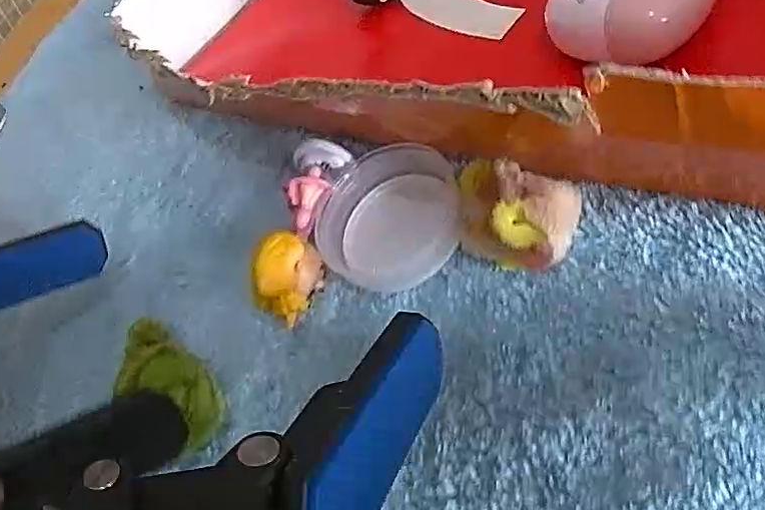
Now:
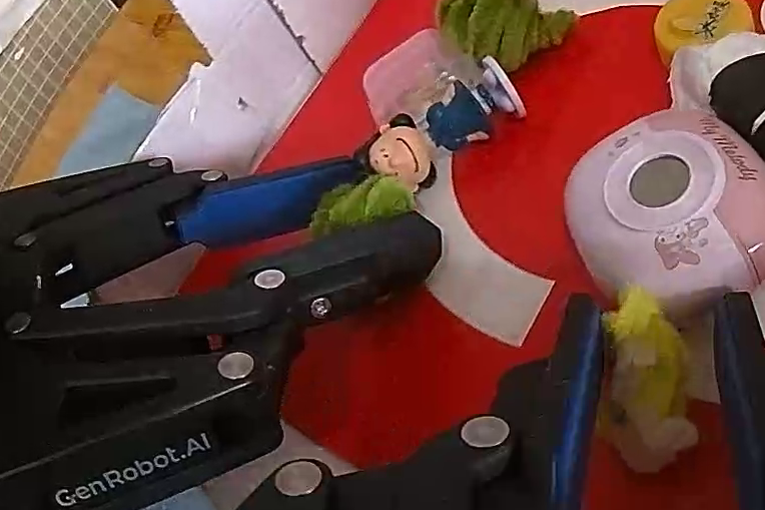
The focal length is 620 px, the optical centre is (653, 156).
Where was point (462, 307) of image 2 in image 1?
[453, 28]
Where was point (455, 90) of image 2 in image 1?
out of view
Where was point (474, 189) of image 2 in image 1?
out of view
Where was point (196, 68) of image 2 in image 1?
out of view
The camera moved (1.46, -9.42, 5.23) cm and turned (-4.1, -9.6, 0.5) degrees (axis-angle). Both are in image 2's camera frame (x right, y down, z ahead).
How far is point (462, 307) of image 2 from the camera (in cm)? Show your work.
Same point in image 1: (453, 28)
Lens distortion: too large to triangulate
Depth ≈ 14.8 cm
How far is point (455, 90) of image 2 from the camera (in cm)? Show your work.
Same point in image 1: out of view, so can't triangulate
Depth ≈ 17.0 cm
